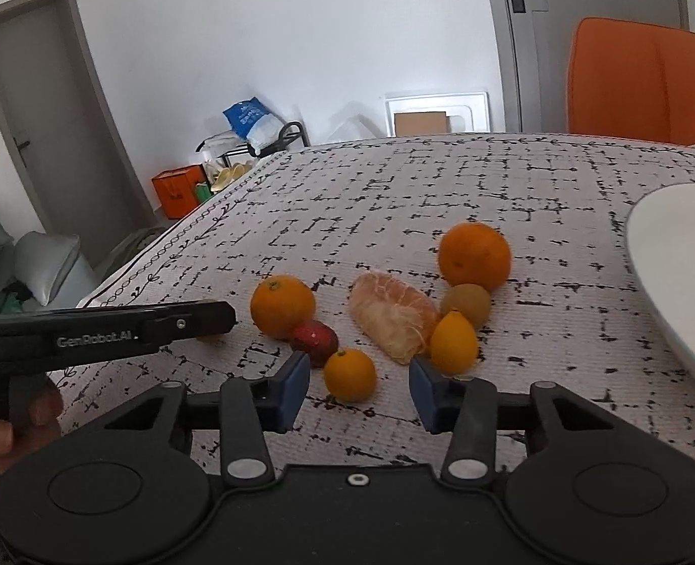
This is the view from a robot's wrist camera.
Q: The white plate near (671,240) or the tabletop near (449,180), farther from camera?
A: The tabletop
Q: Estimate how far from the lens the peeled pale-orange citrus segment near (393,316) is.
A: 19.4 centimeters
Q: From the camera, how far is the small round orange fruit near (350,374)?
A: 17.0 centimeters
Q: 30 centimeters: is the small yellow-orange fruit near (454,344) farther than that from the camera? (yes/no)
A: No
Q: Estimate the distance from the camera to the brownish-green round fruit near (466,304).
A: 18.3 centimeters
